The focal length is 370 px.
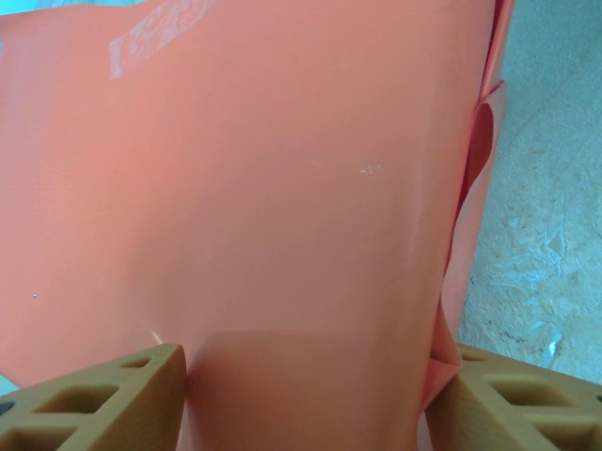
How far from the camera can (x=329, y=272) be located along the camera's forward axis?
7.9 centimetres

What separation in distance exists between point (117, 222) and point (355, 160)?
8.2 cm

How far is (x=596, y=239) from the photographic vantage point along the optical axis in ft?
0.38

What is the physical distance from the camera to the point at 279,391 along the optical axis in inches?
3.08

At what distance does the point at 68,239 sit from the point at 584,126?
0.18 meters

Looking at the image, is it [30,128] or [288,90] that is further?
[30,128]

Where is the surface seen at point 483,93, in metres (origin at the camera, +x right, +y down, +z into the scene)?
(0.040, -0.027, 0.077)

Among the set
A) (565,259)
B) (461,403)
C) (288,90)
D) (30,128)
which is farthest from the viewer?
(30,128)

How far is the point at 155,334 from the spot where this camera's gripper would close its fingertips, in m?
0.04

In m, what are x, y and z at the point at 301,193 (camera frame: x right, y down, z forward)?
(0.001, -0.007, 0.087)

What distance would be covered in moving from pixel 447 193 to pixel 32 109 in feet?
0.53

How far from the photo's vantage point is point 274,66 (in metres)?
0.10

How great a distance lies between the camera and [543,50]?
13.3 cm

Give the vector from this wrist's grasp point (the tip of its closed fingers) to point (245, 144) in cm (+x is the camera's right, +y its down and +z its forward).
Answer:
(-1.5, -5.5, 0.5)

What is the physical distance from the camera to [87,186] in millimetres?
128

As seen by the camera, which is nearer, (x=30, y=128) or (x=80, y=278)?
(x=80, y=278)

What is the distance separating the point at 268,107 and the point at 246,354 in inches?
2.45

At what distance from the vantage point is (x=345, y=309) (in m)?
0.08

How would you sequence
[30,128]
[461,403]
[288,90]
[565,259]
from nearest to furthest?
[461,403], [288,90], [565,259], [30,128]

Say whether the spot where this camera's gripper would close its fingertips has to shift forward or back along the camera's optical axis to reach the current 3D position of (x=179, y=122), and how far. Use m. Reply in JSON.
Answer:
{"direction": "forward", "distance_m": 0.019}

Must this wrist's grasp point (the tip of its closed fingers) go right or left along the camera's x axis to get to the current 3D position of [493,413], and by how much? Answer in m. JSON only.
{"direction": "right", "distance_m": 0.031}

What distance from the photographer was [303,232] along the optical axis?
85mm

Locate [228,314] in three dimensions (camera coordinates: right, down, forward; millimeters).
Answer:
(-17, 22, 90)

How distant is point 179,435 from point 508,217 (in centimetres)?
12.2

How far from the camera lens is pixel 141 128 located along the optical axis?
0.395 ft

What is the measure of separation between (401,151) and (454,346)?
0.135 feet

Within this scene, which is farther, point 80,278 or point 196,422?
point 80,278
